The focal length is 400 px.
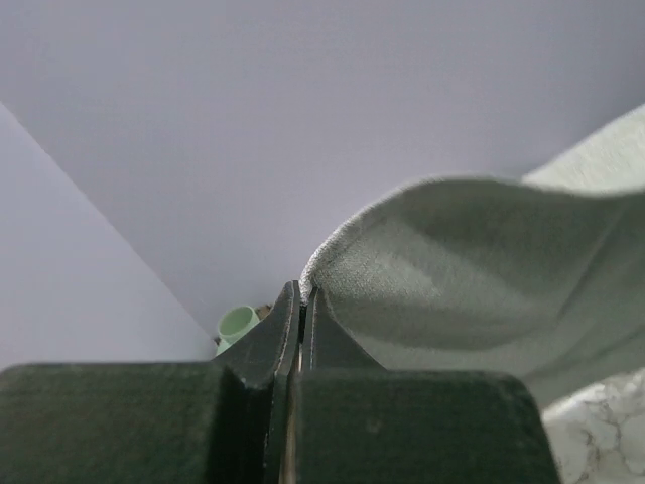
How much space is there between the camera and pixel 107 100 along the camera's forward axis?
0.633 meters

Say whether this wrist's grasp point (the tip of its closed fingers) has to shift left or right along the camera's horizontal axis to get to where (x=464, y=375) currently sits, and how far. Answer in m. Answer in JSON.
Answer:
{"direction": "right", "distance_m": 0.018}

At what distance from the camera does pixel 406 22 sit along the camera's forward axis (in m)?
0.680

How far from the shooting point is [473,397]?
1.24 inches

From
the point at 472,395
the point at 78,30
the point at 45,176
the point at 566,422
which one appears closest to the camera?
the point at 472,395

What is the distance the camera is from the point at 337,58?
2.249 ft

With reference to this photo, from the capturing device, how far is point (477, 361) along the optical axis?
9.51 inches

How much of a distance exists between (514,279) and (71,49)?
2.253 feet

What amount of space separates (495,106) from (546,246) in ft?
2.210

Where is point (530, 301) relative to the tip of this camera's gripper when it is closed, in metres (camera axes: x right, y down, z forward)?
(0.134, 0.015, 0.094)

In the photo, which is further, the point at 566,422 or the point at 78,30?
the point at 78,30

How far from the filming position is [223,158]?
727mm

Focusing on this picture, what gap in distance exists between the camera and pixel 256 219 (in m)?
0.809

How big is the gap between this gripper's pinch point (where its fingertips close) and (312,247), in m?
0.731

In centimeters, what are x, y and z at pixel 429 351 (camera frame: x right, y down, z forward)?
(6.1, 6.0, 22.8)

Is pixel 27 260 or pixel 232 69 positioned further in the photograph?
pixel 232 69

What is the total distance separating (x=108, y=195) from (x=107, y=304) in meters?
0.213

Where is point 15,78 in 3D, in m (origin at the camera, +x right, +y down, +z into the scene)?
(-0.468, -0.255, 0.590)

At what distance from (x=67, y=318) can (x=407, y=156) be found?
0.658m

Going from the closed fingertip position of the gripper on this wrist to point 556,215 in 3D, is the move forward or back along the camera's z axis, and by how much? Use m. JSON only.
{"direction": "forward", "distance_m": 0.081}

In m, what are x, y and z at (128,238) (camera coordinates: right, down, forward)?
(-0.383, -0.016, 0.763)

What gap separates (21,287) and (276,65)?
1.631 feet

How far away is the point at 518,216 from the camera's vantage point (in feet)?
0.740

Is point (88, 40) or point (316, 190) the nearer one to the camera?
point (88, 40)

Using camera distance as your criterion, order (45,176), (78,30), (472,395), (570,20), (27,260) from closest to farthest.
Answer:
(472,395) < (27,260) < (78,30) < (45,176) < (570,20)

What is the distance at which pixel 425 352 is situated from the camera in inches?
8.94

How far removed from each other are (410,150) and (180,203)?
470 mm
